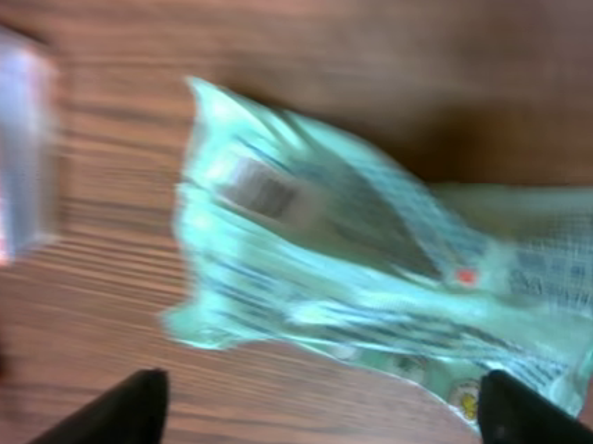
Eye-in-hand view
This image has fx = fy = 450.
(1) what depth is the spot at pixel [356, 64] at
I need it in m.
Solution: 0.121 metres
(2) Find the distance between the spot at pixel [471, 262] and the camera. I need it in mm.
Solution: 122 millimetres
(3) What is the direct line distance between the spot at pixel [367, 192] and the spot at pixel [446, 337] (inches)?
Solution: 2.1 inches
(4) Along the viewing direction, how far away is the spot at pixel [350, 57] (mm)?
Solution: 121 millimetres
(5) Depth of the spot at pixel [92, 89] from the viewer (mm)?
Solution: 149 millimetres
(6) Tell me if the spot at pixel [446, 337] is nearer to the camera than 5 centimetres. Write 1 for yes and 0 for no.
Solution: 0
